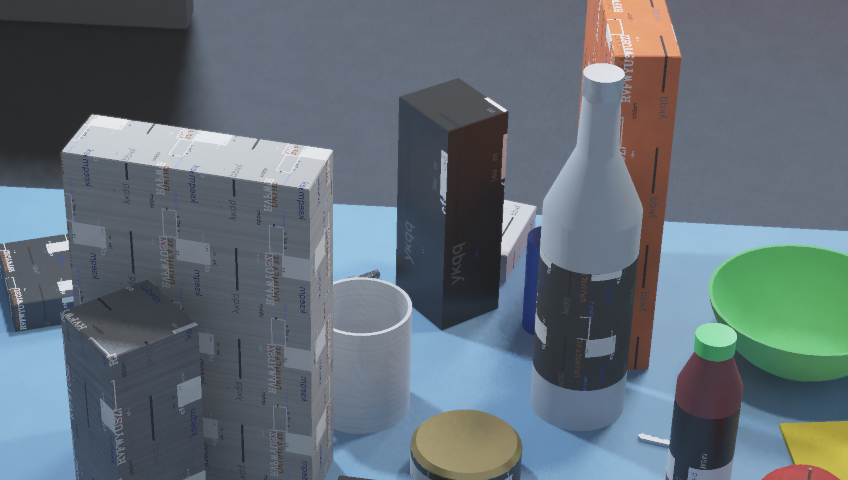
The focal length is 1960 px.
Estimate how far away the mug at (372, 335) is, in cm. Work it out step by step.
True size ≈ 12.2 cm
Opposite edges: (372, 278), (372, 432)
Apparent size = 432 - 278 = 154 px
Depth = focal length × true size / apparent size = 1960 × 12.2 / 154 = 155.3 cm
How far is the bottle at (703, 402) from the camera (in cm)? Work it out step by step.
True size ≈ 4.8 cm
Opposite edges: (674, 399), (740, 407)
Apparent size = √((740 - 674)² + (407 - 399)²) = 66 px
Depth = focal length × true size / apparent size = 1960 × 4.8 / 66 = 142.5 cm
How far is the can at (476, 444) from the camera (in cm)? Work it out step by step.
True size ≈ 8.4 cm
Opposite edges: (410, 444), (521, 444)
Apparent size = 521 - 410 = 111 px
Depth = focal length × true size / apparent size = 1960 × 8.4 / 111 = 148.3 cm
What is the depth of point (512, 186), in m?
3.579
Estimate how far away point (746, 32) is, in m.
4.125
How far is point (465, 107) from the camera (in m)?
1.598
